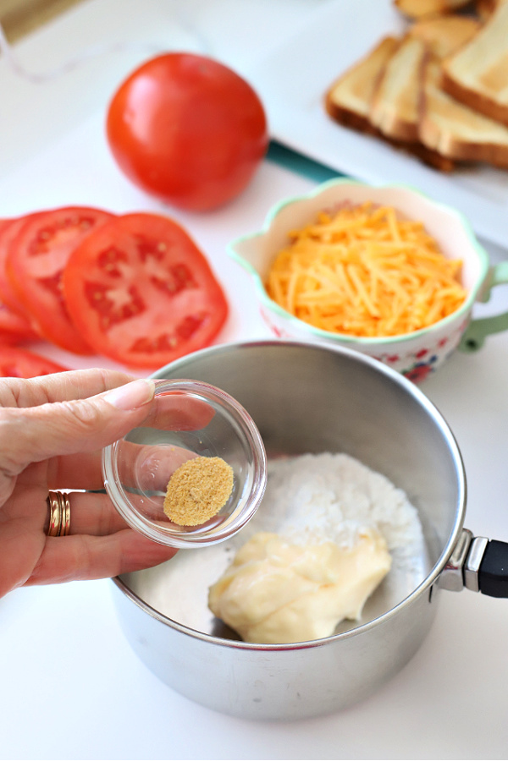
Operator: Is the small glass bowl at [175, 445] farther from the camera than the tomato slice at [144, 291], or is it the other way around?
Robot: From the camera's viewpoint, the farther of the small glass bowl at [175, 445] and the tomato slice at [144, 291] is the tomato slice.
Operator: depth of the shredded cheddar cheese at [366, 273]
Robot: The camera is separated from the shredded cheddar cheese at [366, 273] by 492 mm.
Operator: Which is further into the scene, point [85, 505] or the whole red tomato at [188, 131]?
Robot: Of point [85, 505] and the whole red tomato at [188, 131], the one farther from the camera is the whole red tomato at [188, 131].
